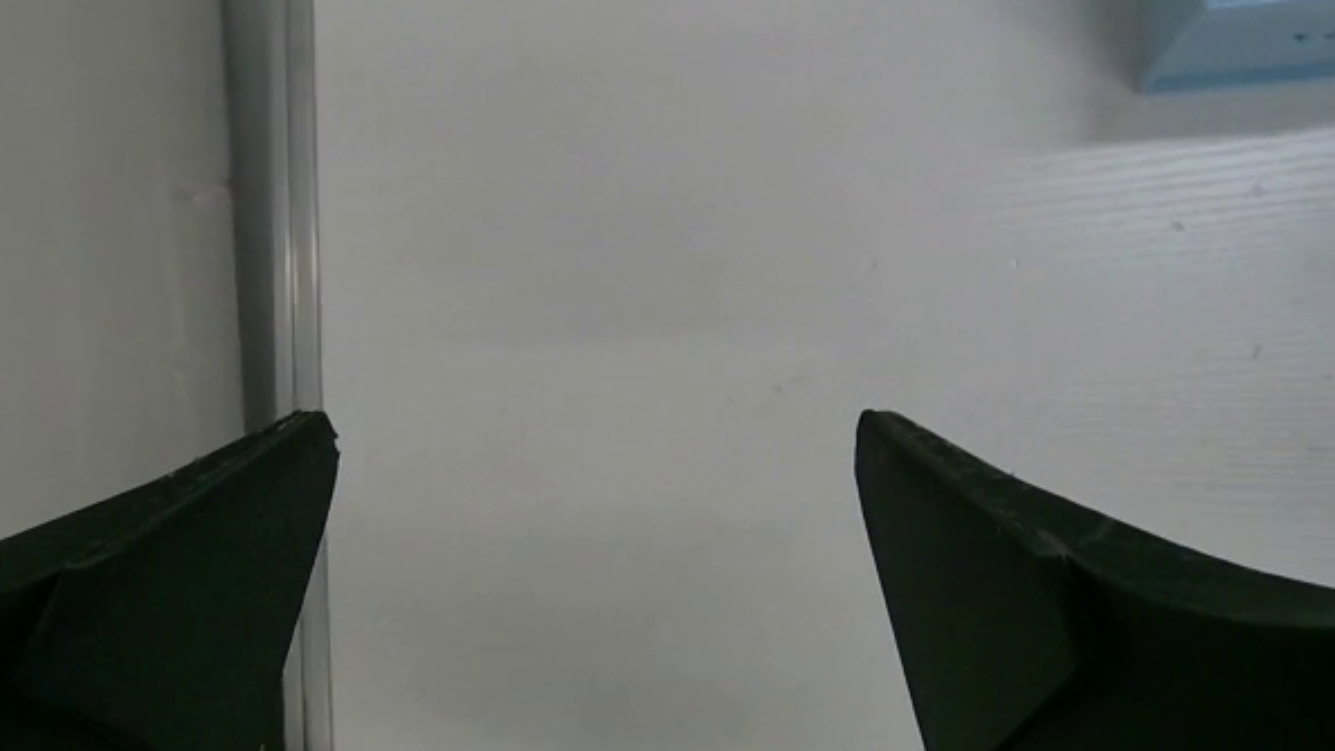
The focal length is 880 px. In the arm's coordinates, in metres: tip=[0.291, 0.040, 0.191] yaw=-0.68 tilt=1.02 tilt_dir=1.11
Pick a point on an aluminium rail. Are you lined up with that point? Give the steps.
Aluminium rail: at (259, 120)
Spot straight below the gripper: (775, 423)
Gap right in the image ≈ -0.243 m
Gap up in the image ≈ 0.145 m
Image right, in the arm's axes = (cos(yaw), sin(yaw)) = (cos(-0.68), sin(-0.68)) = (0.778, -0.629)
Image up, in the arm's axes = (-sin(yaw), cos(yaw)) = (0.629, 0.778)
Move = gap right × image right + gap up × image up = -0.243 × (0.778, -0.629) + 0.145 × (0.629, 0.778) = (-0.098, 0.266) m
Goal = tip + move = (0.291, 0.040) + (-0.098, 0.266) = (0.193, 0.306) m
Distance to move = √((-0.098)² + 0.266²) = 0.283 m
Lined up (within 0.02 m)? 0.283 ≥ 0.02, so no
